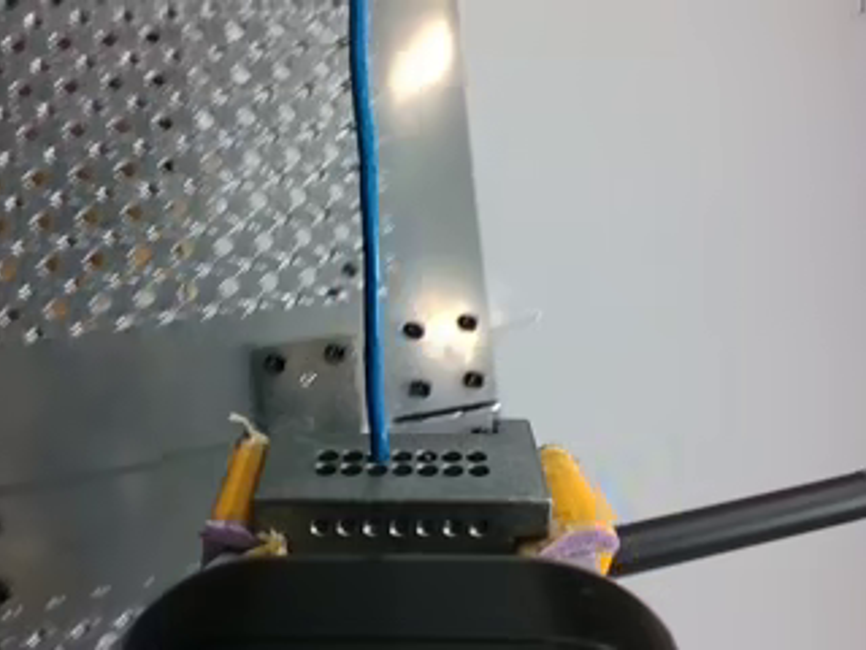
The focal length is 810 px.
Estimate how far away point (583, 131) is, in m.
0.451
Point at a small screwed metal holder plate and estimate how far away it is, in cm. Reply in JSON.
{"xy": [296, 375], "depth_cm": 40.3}
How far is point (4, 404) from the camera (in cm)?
37.8
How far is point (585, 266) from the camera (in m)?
0.460
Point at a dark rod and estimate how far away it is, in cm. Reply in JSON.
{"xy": [794, 505], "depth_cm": 50.6}
